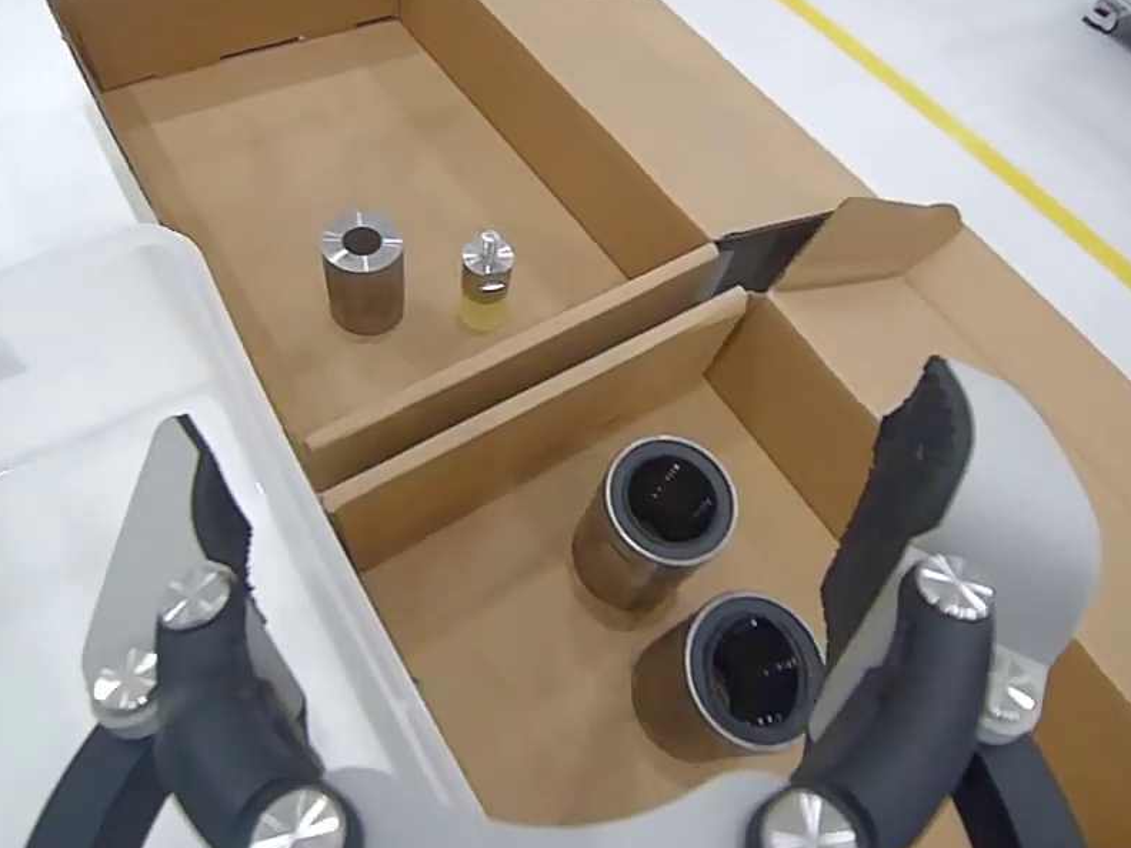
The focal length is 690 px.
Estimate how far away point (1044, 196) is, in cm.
165.5
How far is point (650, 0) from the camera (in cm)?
60.9
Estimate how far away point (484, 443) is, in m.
0.273
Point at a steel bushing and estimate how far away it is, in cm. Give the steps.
Pixel: (363, 270)
Edge pixels: (360, 214), (367, 335)
Size in pixels = sqrt((367 - 360)^2 + (335 - 214)^2) = 121 px
Real size ≈ 6.0 cm
Depth = focal length * real size / size in pixels = 690 * 6.0 / 121 = 34.2 cm
